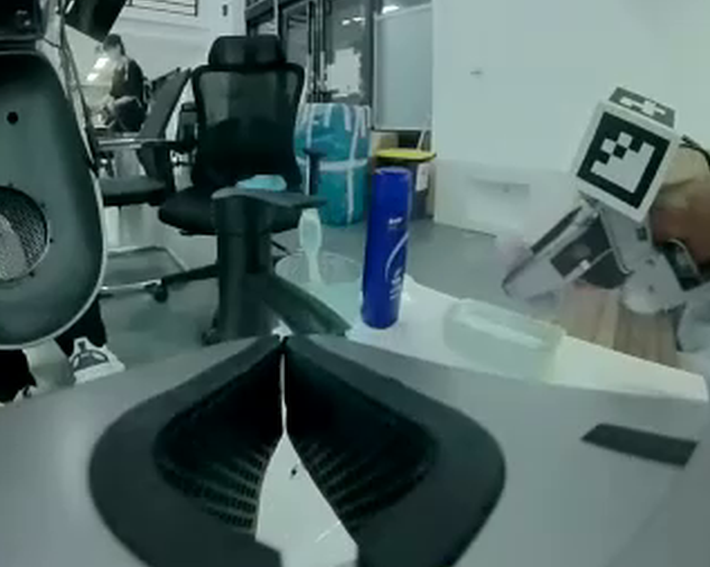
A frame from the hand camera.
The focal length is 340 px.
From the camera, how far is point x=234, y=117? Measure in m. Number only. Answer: 1.22
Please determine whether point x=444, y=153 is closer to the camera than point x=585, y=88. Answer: no
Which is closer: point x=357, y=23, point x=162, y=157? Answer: point x=162, y=157
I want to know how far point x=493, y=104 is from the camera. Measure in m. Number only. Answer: 2.18
